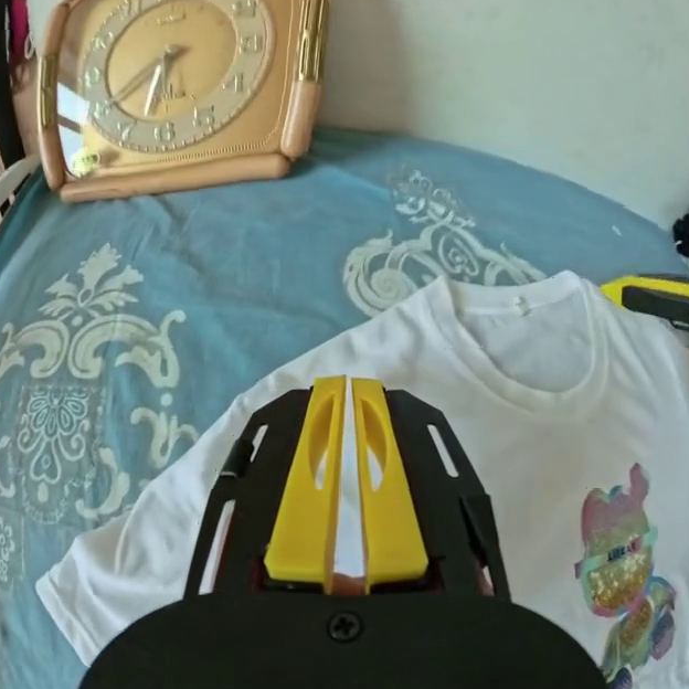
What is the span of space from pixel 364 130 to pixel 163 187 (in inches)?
13.17

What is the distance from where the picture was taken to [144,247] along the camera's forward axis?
0.30 m

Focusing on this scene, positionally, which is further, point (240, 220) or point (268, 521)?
point (240, 220)

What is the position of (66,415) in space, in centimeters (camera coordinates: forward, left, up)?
(19.9, 24.1, -5.1)

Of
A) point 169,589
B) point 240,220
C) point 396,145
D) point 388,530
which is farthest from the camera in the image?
point 396,145

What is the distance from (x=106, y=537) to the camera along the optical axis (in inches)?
5.77

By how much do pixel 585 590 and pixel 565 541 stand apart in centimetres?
5.3

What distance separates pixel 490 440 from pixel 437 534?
0.600 ft

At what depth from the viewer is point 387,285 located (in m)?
0.30

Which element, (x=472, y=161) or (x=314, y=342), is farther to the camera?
(x=472, y=161)

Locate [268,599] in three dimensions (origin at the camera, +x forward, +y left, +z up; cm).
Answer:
(4.4, 1.4, -4.7)

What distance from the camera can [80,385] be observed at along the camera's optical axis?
215mm

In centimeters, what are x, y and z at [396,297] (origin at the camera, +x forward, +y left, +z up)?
(29.0, -4.9, 4.5)

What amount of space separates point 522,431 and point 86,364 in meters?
0.39

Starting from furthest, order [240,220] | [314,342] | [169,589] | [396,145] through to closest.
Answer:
[396,145]
[240,220]
[314,342]
[169,589]

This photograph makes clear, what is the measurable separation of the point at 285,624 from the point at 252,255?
1.009 feet

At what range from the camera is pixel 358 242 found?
0.32m

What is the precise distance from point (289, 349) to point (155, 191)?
31.6 centimetres

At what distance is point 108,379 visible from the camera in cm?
22.1

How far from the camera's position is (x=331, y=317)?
0.889ft

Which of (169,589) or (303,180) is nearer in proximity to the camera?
(169,589)

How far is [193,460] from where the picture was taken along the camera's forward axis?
187mm

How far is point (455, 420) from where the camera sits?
22.2 cm
